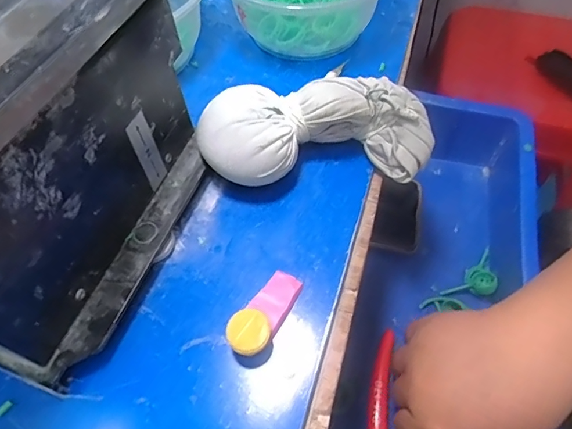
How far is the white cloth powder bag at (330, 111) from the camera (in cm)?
26.7
